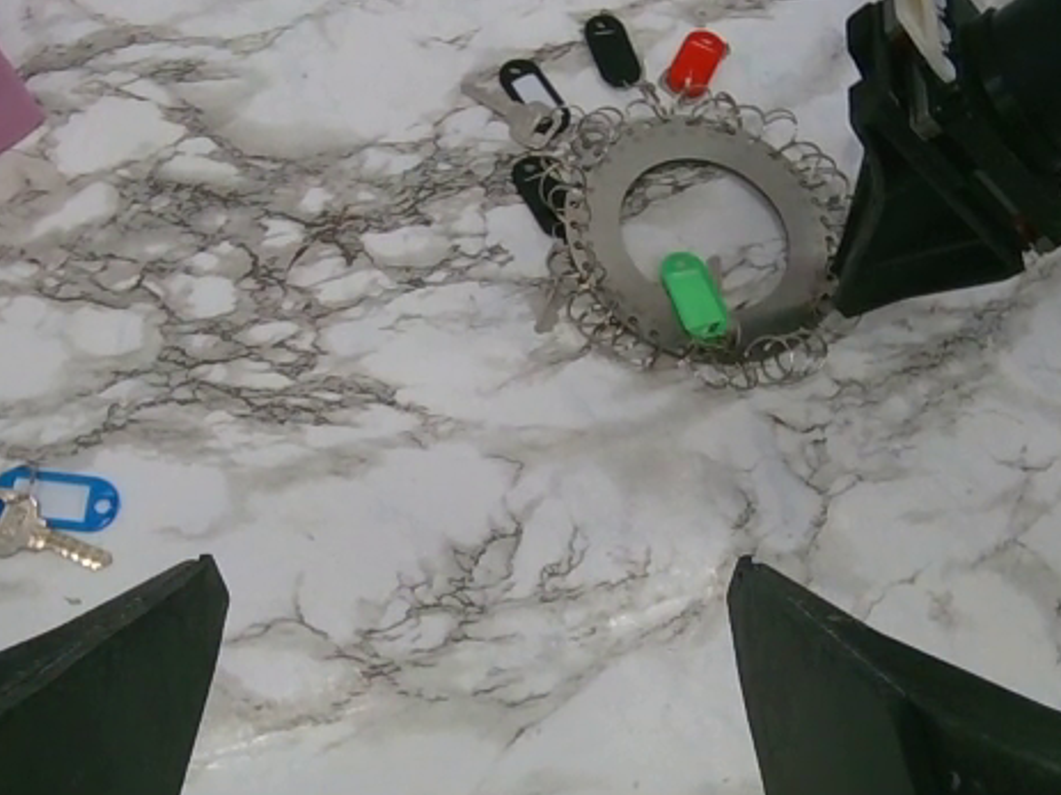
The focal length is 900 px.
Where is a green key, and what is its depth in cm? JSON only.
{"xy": [693, 289], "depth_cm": 41.6}
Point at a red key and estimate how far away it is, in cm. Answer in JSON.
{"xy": [702, 51], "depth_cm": 47.1}
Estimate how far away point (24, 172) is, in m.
0.399
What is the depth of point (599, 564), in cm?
37.2
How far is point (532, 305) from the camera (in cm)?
41.1
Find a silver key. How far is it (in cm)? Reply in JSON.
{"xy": [535, 124], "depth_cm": 44.7}
